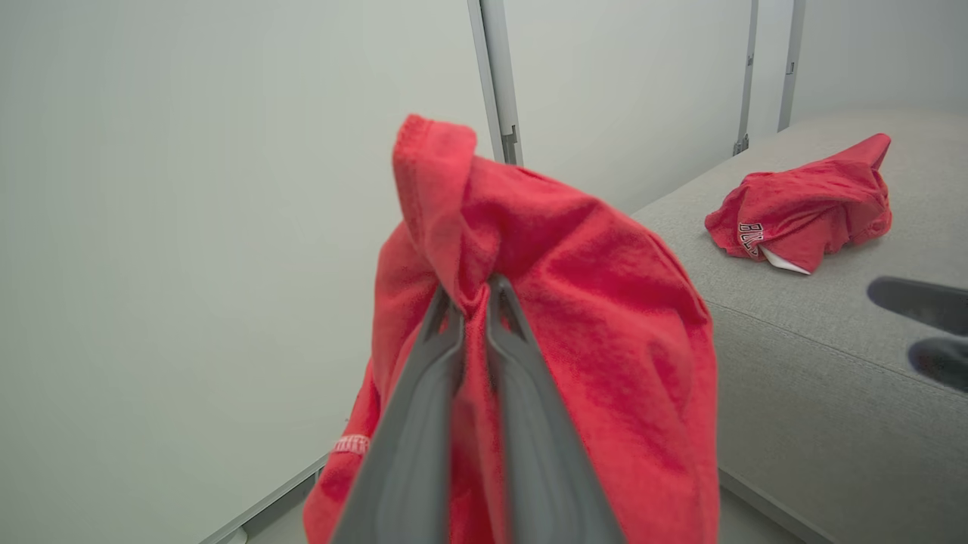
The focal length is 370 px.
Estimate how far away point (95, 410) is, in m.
0.43
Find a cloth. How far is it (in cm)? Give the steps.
Location: (802, 210)
Edge pixels: (793, 169), (821, 259)
Span in the image = √((821 - 793)² + (259 - 169)²) = 94 px
Real span ≈ 10.5 cm
Distance = focal length × real span / span in the image = 370 × 10.5 / 94 = 41.3 cm
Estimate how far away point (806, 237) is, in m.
0.39
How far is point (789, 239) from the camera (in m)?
0.40
